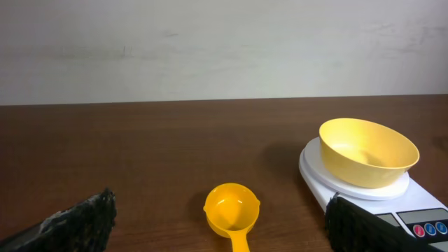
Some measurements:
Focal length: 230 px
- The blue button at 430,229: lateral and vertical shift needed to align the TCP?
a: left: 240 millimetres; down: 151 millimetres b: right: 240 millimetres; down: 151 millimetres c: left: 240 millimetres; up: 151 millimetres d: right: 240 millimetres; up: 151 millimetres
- b
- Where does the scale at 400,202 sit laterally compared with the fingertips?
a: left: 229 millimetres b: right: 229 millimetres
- b
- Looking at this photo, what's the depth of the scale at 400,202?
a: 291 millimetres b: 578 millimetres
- a
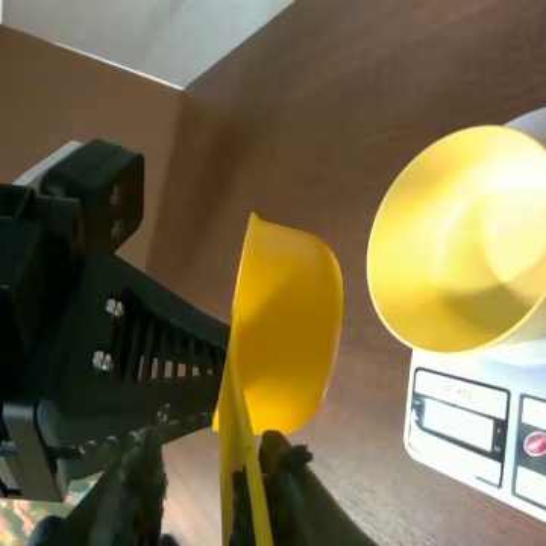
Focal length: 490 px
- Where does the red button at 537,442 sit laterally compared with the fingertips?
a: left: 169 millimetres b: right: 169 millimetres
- b
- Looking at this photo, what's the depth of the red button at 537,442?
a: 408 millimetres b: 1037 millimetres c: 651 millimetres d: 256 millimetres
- d
